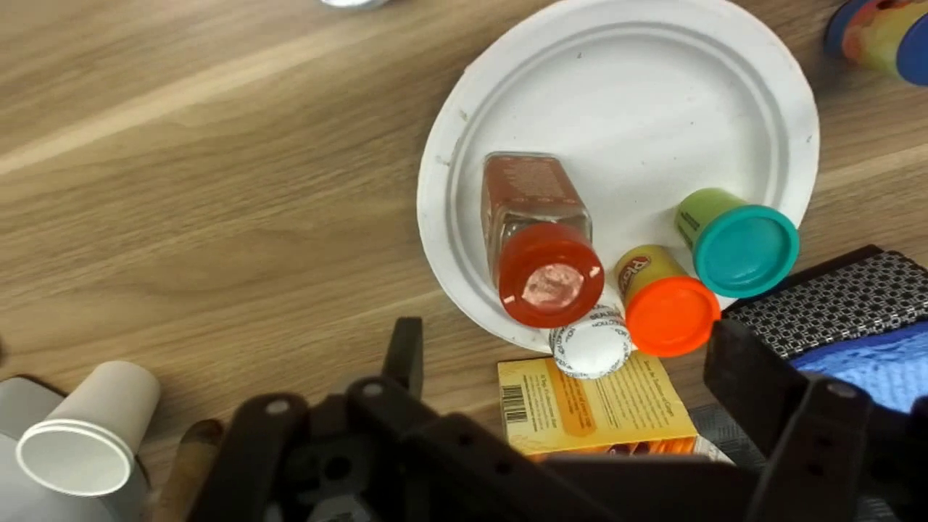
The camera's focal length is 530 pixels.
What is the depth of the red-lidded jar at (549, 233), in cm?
22.8
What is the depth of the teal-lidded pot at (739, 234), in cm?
27.3
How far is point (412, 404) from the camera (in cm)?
11.0
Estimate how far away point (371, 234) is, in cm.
32.1
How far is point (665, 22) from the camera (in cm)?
24.7
